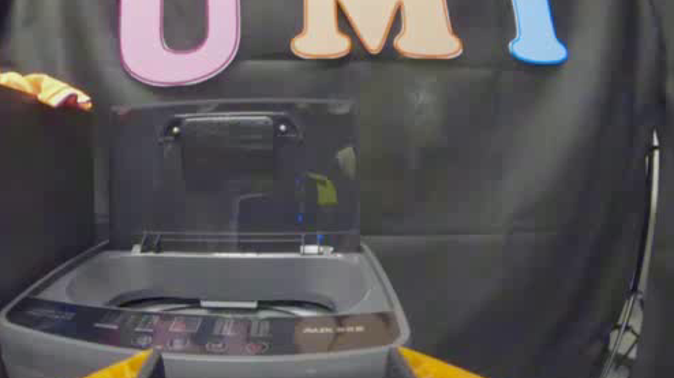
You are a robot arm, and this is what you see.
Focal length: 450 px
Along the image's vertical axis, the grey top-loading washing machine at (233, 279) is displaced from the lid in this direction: down.
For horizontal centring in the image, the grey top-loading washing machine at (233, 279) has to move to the right.
